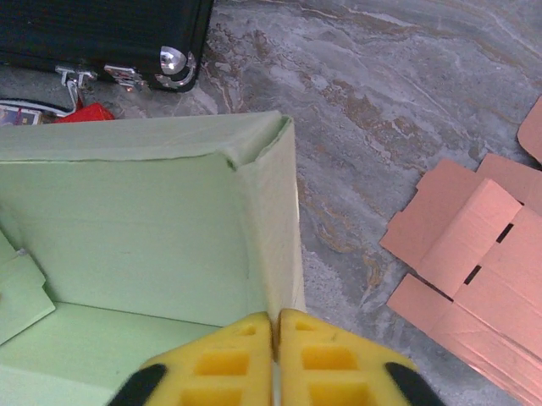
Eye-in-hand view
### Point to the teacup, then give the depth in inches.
no teacup in this image

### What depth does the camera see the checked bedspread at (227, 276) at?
not visible

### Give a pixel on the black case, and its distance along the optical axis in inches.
(102, 34), 10.0 inches

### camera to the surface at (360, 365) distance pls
2.5 inches

